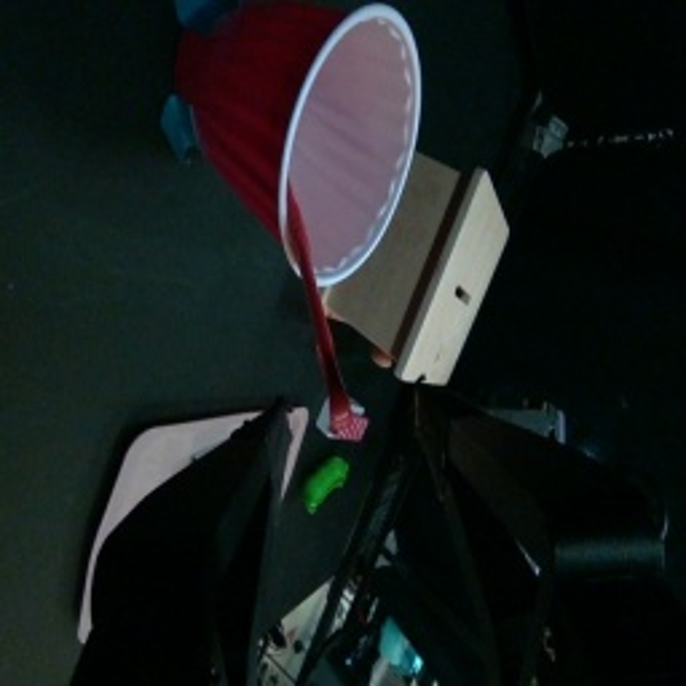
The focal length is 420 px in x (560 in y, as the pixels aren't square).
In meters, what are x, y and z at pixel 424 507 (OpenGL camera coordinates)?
(0.192, -0.287, -0.996)

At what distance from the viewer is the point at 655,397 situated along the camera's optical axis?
71.1cm

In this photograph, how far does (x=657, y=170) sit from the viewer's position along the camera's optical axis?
0.729 metres

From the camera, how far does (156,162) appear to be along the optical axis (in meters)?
0.237

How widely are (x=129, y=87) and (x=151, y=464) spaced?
199 mm

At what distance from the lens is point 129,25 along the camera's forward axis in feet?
0.666

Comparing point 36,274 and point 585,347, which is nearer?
point 36,274

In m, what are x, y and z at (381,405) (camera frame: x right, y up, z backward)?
(0.062, -0.072, -0.683)

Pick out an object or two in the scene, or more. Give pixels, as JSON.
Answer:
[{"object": "knife", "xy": [322, 320]}]

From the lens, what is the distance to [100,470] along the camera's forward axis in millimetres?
284

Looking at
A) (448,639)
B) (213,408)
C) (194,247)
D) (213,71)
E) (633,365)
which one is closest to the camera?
(213,71)

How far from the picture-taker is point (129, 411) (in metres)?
0.285

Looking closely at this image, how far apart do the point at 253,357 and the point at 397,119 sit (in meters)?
0.203

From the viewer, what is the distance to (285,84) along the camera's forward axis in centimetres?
16.3

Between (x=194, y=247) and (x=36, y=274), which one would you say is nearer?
(x=36, y=274)

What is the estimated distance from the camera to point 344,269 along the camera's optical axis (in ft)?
0.750

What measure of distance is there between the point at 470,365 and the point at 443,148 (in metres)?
0.463

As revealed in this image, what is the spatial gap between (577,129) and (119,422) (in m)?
0.820
